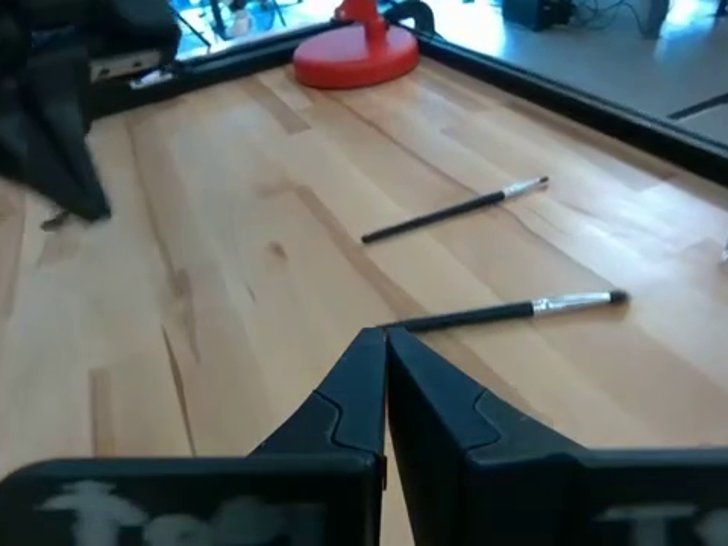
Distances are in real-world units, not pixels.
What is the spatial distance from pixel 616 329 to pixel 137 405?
244 millimetres

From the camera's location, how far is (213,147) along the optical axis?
462 millimetres

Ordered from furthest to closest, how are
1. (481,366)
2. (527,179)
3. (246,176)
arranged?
(246,176)
(527,179)
(481,366)

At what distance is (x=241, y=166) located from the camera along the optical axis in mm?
428

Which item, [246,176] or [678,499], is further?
[246,176]

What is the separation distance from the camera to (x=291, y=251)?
32.9cm

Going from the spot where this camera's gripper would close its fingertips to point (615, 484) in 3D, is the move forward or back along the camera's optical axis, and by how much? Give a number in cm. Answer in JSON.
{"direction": "back", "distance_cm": 7.4}

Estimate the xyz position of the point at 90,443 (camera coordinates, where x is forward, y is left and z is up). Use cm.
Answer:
(23.1, 13.1, -8.2)

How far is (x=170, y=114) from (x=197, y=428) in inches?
16.71

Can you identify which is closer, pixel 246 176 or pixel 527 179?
pixel 527 179

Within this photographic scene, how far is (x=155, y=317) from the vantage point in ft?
0.963

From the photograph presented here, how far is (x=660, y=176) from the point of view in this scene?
0.347 m

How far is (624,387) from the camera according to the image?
0.741 ft

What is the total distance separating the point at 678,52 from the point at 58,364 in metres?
3.221

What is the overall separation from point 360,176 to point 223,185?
0.114 m

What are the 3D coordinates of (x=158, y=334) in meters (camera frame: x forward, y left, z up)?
(0.282, 0.119, -0.036)

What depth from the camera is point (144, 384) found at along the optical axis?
25.4 cm

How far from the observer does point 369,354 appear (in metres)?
0.090

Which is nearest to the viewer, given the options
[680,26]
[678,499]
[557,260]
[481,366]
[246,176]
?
[678,499]

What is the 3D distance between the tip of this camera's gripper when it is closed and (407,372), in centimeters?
2.5

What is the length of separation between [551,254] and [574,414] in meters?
0.111

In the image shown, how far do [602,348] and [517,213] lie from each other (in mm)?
118

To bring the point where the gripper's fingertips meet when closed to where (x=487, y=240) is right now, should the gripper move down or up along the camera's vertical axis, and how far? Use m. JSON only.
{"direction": "up", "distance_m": 0.038}

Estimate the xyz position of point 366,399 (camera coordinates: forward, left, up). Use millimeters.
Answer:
(72, 0, -18)

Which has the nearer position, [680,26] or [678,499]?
[678,499]

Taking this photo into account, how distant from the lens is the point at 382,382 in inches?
3.15

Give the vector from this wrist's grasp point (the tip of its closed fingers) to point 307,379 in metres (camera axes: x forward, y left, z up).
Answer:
(0.137, 0.035, -0.036)
